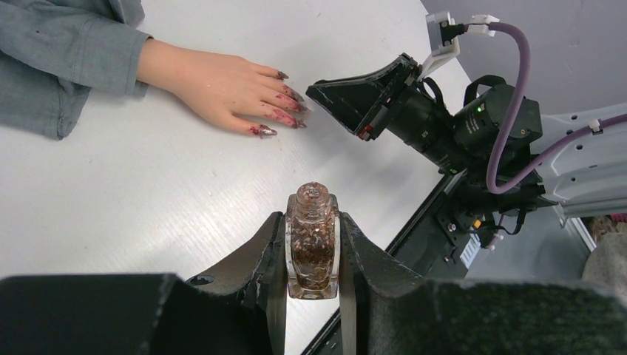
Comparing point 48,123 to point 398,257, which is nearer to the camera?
point 48,123

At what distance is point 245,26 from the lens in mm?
438

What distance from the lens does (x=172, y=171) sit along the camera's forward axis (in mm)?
350

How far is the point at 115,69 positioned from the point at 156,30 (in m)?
0.107

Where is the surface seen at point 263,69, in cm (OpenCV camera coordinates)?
(-6.7, -13.9, 39.9)

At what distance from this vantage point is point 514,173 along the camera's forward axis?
0.374m

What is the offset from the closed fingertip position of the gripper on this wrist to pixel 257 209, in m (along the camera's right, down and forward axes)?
(-0.071, 0.017, 0.239)

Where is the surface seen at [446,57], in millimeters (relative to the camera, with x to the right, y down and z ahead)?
(132, -127, 328)

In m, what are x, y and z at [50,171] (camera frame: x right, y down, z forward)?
(-0.249, -0.008, 0.296)

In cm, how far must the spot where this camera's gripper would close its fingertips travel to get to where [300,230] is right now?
3.2

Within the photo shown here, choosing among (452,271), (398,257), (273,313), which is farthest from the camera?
(452,271)

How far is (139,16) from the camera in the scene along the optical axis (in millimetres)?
357

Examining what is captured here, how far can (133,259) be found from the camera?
0.314m

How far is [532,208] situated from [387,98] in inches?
12.76

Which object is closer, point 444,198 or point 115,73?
point 115,73

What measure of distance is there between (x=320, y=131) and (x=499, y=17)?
46.0 centimetres

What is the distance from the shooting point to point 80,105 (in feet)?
1.041

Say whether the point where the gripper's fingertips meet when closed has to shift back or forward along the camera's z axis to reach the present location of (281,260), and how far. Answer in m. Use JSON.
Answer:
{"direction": "back", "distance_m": 0.048}

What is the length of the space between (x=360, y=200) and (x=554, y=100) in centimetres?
50.1

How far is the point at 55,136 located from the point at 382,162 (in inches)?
16.09

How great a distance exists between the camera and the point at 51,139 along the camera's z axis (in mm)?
301

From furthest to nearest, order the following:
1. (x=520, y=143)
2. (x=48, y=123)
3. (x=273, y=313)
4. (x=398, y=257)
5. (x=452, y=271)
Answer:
(x=452, y=271) > (x=398, y=257) > (x=520, y=143) > (x=48, y=123) > (x=273, y=313)

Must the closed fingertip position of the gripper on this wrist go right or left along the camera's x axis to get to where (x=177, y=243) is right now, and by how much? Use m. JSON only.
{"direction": "left", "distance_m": 0.146}

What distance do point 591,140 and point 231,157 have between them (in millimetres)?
400

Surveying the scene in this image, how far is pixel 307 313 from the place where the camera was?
15.35 inches

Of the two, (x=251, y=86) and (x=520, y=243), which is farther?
(x=520, y=243)

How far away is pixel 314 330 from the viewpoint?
0.390 m
